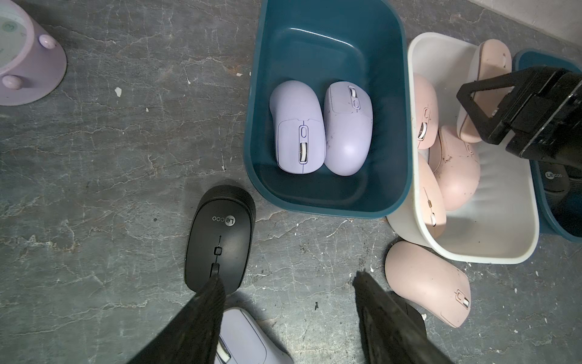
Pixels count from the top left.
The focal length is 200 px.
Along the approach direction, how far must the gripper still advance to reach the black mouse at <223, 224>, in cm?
~8.8cm.
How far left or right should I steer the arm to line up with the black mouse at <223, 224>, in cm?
6.3cm left.
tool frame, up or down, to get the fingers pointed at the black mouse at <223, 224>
Down.
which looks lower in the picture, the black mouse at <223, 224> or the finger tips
The finger tips.
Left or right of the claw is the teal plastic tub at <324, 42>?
Right.
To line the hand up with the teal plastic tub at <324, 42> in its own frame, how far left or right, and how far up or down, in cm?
4.8cm right and 11.3cm up.
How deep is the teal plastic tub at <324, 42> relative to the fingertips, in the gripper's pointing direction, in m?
~0.269m.
